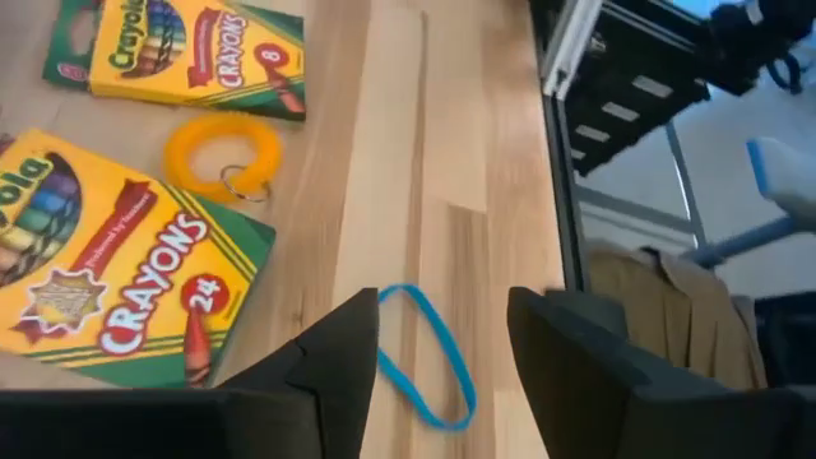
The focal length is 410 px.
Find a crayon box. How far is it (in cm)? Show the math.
Location: (131, 260)
Edges: (66, 367), (145, 176)
Span in the image = √((145 − 66)² + (367 − 176)²) = 207 px
True span ≈ 7.1 cm
Depth = focal length × true span / span in the image = 410 × 7.1 / 207 = 14.1 cm
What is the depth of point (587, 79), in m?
0.44
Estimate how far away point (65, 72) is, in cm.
18.8
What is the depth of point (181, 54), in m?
0.20
